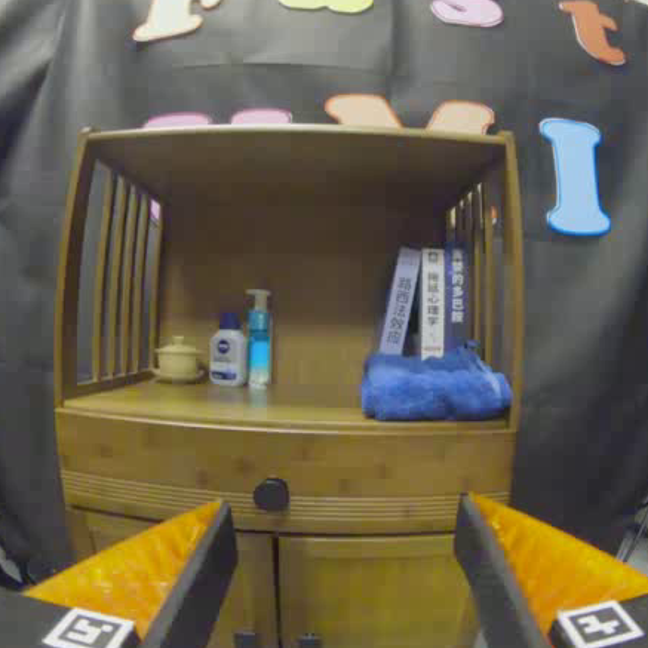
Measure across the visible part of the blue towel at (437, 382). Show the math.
Physical size ≈ 16.4 cm
Edges: (360, 385), (505, 381)
Apparent size = √((505 − 360)² + (385 − 381)²) = 145 px
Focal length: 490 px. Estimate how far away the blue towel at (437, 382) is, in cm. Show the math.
Distance = focal length × physical size ÷ apparent size = 490 × 16.4 ÷ 145 = 55.4 cm
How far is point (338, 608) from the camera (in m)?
0.51
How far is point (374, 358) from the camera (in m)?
0.66
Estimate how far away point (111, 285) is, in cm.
65.6
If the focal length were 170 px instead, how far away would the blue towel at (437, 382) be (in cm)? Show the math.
Distance = focal length × physical size ÷ apparent size = 170 × 16.4 ÷ 145 = 19.2 cm
